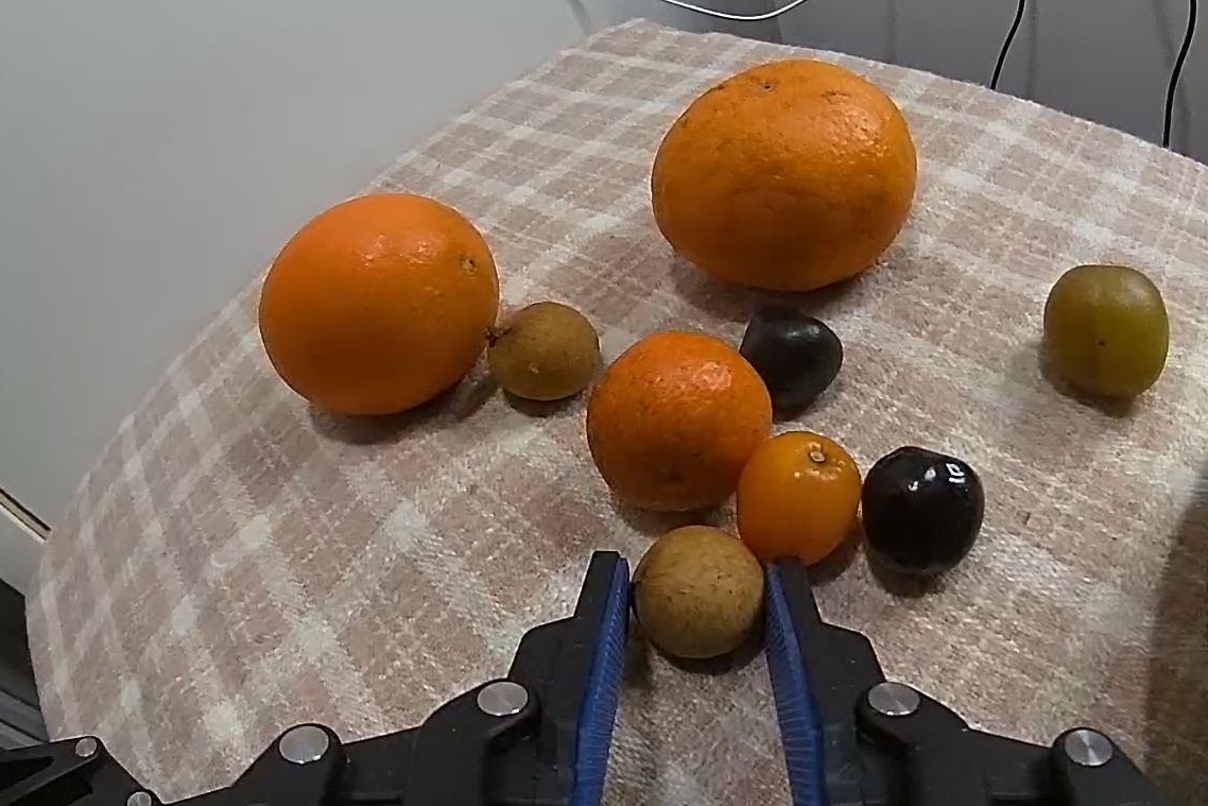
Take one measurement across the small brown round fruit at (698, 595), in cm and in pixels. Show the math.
True size ≈ 2.5 cm
Edges: (698, 526), (698, 658)
Size in the image = 658 − 526 = 132 px
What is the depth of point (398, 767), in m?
0.07
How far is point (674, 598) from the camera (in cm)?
11.0
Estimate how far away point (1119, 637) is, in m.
0.10
